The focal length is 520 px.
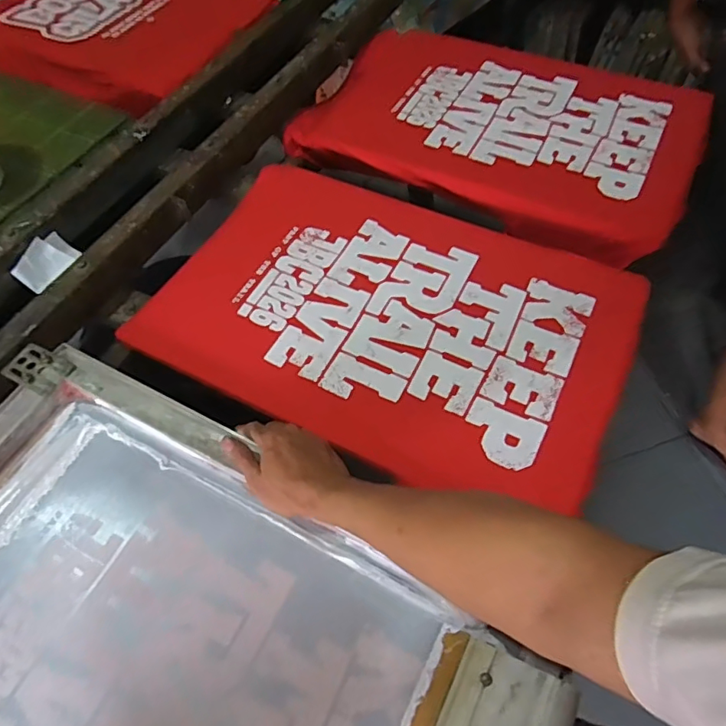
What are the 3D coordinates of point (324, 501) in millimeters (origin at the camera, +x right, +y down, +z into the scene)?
(-35, 130, 486)

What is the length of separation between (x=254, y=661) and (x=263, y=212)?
2.034ft

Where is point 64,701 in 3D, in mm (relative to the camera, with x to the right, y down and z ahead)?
(-276, 313, 488)

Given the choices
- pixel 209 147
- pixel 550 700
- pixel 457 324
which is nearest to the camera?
pixel 550 700

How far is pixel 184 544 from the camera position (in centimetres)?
55.7

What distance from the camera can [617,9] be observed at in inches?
62.10

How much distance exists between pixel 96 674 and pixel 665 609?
0.501 metres

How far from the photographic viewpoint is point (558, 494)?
21.98 inches

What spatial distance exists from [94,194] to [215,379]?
1.303 ft

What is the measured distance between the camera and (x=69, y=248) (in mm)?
816

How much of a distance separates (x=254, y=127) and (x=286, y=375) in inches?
19.22

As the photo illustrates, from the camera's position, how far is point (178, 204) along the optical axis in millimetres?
798

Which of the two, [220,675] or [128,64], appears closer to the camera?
[220,675]

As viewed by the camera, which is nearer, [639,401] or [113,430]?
[113,430]

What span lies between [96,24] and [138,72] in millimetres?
193

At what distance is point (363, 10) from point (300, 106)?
223 millimetres

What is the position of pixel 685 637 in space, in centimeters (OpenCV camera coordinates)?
(14.3, 12.1, 22.7)

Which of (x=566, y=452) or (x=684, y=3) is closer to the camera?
(x=566, y=452)

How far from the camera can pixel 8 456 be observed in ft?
2.001

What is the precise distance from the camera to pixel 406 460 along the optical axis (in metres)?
0.597

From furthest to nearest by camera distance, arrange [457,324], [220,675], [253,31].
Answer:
1. [253,31]
2. [457,324]
3. [220,675]

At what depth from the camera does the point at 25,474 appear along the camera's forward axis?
605mm

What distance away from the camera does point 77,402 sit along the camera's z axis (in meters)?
0.656
